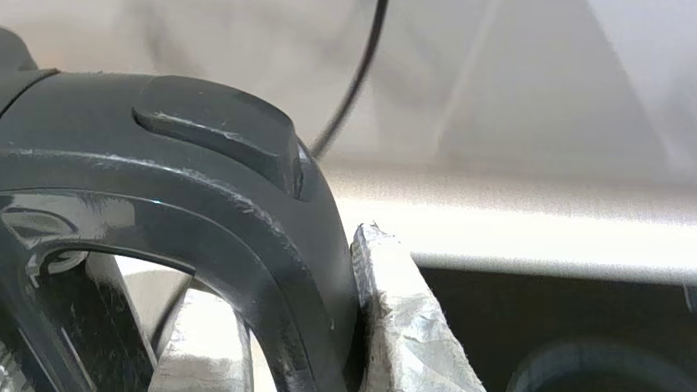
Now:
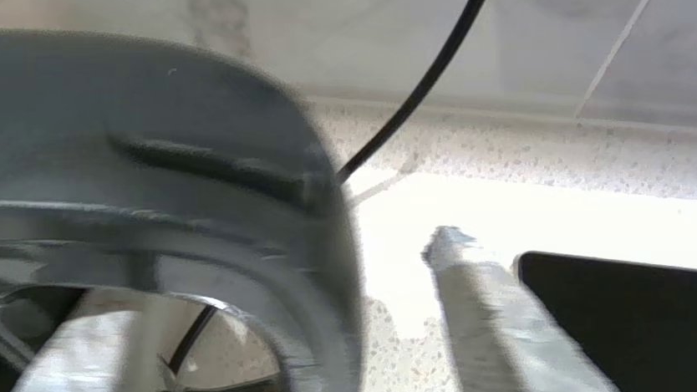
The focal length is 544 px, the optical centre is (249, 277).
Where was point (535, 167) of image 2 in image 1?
[404, 195]
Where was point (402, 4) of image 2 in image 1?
[313, 98]
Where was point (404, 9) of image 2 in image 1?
[315, 101]
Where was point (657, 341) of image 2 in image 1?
[484, 300]
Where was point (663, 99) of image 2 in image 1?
[473, 150]
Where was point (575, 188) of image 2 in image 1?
[430, 207]
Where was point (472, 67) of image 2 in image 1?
[359, 133]
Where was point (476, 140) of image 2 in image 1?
[366, 179]
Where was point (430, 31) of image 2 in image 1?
[332, 113]
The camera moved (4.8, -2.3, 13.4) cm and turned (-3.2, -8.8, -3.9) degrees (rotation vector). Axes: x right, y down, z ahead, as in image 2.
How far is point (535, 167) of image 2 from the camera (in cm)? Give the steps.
Same point in image 1: (404, 195)
Lens distortion: small
With the camera's turn undone = (404, 195) rotated by (3.2, 8.8, 3.9) degrees = (508, 172)
Shift in x = 508 − 535 = -27 px
Pixels from centre = 508 − 249 = 259 px
Depth = (focal length × move right − pixels from centre × move ahead) ÷ shift = (544 × 4.8 − 259 × 13.4) ÷ (-27) = (2611.2 − 3470.6) ÷ (-27) = -859.4 ÷ (-27) = 31.8 cm
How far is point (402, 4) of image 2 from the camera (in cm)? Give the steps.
Same point in image 1: (313, 98)
Lens distortion: small
With the camera's turn undone = (313, 98) rotated by (3.2, 8.8, 3.9) degrees = (416, 65)
Shift in y = 65 − 4 = 61 px
Pixels from centre = 65 − 277 = -212 px
Depth = (focal length × move down − pixels from centre × move ahead) ÷ shift = (544 × (-2.3) − (-212) × 13.4) ÷ 61 = (-1251.2 − (-2840.8)) ÷ 61 = 1589.6 ÷ 61 = 26.1 cm
